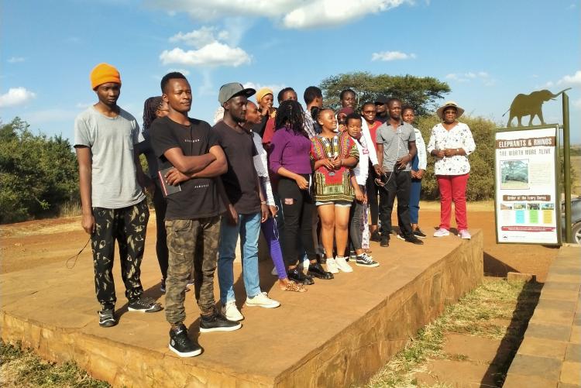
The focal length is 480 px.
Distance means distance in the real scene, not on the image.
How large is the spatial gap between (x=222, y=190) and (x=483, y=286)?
4955 millimetres

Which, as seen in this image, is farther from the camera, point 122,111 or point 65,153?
point 65,153

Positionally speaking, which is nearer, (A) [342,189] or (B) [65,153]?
(A) [342,189]

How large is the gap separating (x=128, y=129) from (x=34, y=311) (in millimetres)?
1699

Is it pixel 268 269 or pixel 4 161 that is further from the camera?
pixel 4 161

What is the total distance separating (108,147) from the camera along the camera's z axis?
130 inches

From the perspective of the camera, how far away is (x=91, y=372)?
10.5 ft

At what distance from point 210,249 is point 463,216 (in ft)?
13.8

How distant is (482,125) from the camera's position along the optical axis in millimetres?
17188

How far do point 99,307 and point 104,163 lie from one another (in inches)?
49.0

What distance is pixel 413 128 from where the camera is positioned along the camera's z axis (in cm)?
604

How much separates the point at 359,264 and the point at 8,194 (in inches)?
565

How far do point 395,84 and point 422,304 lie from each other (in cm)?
2810

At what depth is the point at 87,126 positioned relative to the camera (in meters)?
3.22

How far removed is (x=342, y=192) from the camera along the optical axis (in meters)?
4.47

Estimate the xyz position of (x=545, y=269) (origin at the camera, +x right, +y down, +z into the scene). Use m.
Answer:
(4.18, 1.23, 7.86)

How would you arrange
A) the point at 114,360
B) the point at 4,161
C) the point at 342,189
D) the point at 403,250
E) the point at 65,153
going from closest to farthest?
the point at 114,360
the point at 342,189
the point at 403,250
the point at 4,161
the point at 65,153

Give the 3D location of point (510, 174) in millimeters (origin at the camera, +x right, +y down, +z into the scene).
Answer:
(3057, -269, 6656)

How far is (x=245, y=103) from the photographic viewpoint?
3447 millimetres

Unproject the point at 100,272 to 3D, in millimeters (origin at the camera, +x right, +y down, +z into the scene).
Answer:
(-1327, 546, 3348)

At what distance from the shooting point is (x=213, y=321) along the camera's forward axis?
3.10 m

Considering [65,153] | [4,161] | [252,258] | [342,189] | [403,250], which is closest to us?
[252,258]

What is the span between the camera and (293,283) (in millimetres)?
4004
